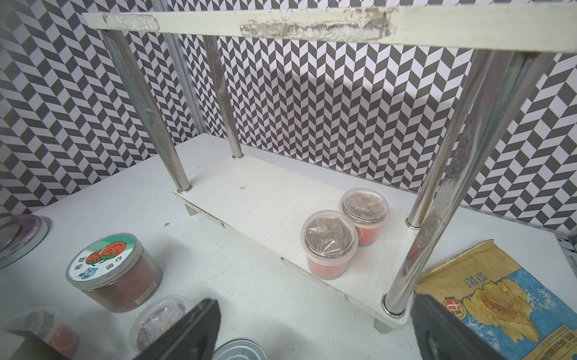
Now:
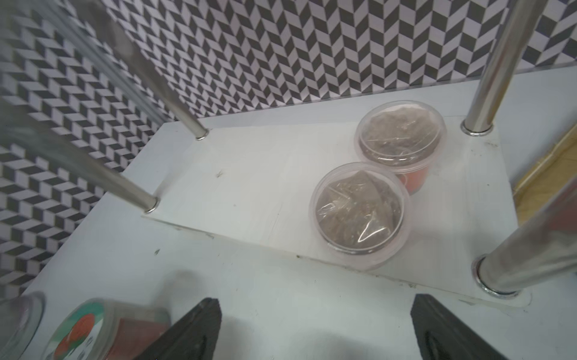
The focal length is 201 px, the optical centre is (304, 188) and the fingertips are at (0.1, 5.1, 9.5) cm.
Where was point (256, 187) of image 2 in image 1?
[267, 206]
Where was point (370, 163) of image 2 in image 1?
[344, 215]
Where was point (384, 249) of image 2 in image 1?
[336, 258]
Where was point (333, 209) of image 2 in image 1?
[316, 231]
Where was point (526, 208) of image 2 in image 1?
[429, 283]
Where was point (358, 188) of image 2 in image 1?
[333, 225]
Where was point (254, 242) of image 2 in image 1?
[254, 239]
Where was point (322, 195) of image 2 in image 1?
[312, 222]
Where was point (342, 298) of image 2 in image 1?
[299, 302]
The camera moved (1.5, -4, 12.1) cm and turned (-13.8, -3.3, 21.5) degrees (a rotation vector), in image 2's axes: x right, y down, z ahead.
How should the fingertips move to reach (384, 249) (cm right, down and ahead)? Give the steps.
In image 1: (336, 258)
Lens distortion: small
Corrected for the turn = (336, 258) rotated by (13.8, 3.3, -21.5) degrees = (360, 191)
Shift in y = 191 − 249 = -58 px
Pixels from centre = 191 − 188 = 3 px
Depth = (focal length × move down − pixels from centre × move ahead) ÷ shift = (201 × (-4) − 3 × 12.1) ÷ (-58) = (-804 − 36.3) ÷ (-58) = -840.3 ÷ (-58) = 14.5 cm
Right of the camera ≈ 5.7 cm
Down from the camera ≈ 4.0 cm
From the fingertips = (right, down, depth) − fingertips = (5.7, 4.0, 14.5) − (0.1, 5.1, 9.5) = (5.6, -1.1, 5.0) cm
Between the fingers? no
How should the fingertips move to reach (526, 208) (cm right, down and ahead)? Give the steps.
In image 1: (429, 283)
Lens distortion: small
Corrected for the turn = (429, 283) rotated by (13.8, 3.3, -21.5) degrees = (456, 180)
Shift in x = 456 − 526 = -70 px
Pixels from centre = 456 − 304 = 152 px
Depth = (focal length × move right − pixels from centre × move ahead) ÷ shift = (201 × 1.5 − 152 × 12.1) ÷ (-70) = (301.5 − 1839.2) ÷ (-70) = -1537.7 ÷ (-70) = 22.0 cm
Right of the camera ≈ 24.3 cm
Down from the camera ≈ 1.9 cm
From the fingertips = (right, down, depth) − fingertips = (24.3, 1.9, 22.0) − (0.1, 5.1, 9.5) = (24.2, -3.2, 12.5) cm
Between the fingers? no
